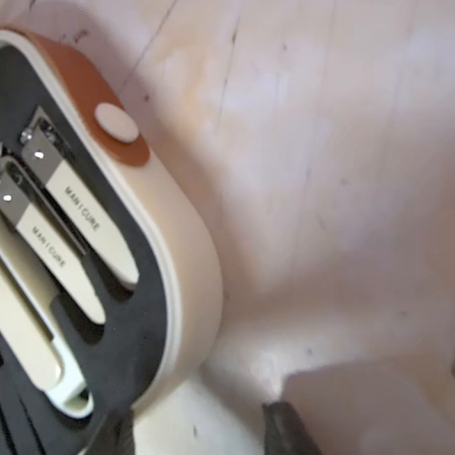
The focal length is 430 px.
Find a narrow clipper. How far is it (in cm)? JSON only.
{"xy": [43, 154], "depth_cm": 10.8}
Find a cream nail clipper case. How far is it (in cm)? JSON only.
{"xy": [51, 343], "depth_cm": 11.1}
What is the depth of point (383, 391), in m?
0.09
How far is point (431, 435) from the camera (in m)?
0.08
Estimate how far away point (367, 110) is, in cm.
8.7
